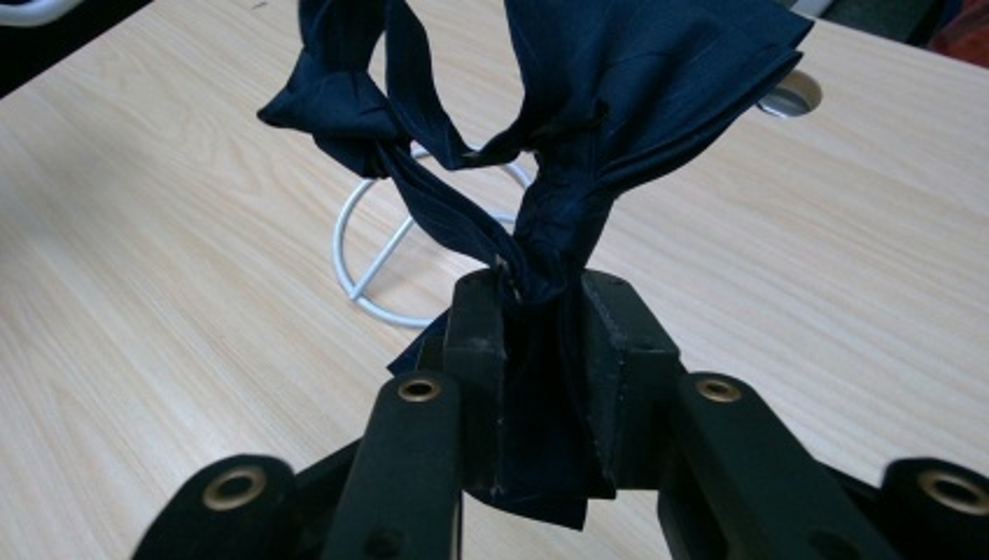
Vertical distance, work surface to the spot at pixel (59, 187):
0.000 metres
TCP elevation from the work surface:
0.165 metres
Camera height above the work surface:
0.267 metres
